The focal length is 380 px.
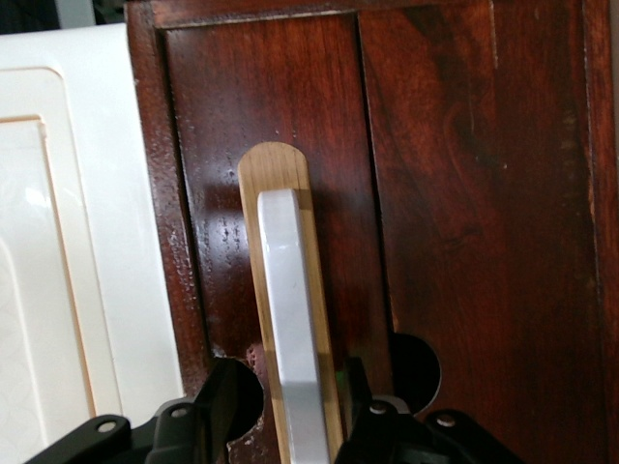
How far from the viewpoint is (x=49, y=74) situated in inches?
5.94

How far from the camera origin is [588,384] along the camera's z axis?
0.17m

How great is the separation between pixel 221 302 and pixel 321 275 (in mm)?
45

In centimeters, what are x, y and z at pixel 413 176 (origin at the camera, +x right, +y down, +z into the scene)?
(4.3, -2.6, 16.0)

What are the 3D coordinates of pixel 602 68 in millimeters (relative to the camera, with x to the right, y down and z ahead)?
(122, -71, 158)

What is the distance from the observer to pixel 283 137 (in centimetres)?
15.7

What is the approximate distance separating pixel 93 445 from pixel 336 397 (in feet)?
0.26

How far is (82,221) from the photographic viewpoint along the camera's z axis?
0.517ft

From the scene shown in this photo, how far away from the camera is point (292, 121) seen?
156 millimetres

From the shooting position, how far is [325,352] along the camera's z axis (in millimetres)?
141

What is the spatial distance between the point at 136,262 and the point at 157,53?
0.284 ft

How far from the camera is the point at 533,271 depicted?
0.17 metres

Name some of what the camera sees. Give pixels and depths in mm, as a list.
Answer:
- white handle [291,320]: 131 mm

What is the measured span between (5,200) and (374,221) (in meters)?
0.15

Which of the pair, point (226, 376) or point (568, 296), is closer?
point (226, 376)

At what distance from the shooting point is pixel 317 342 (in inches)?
5.46
